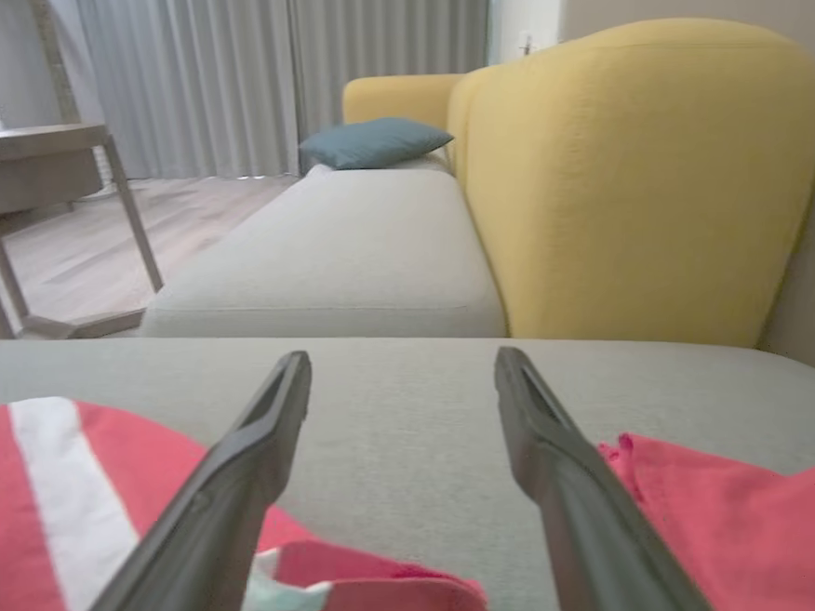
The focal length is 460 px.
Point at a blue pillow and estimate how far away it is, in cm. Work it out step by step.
Position in the image: (372, 144)
Edges: (312, 156), (443, 131)
Size in the image = √((443 - 312)² + (156 - 131)²) = 133 px
True size ≈ 51.0 cm
Distance from the camera = focal length × true size / size in the image = 460 × 51.0 / 133 = 176.4 cm
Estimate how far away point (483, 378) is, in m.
0.41
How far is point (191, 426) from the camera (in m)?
0.35
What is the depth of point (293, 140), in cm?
359.0
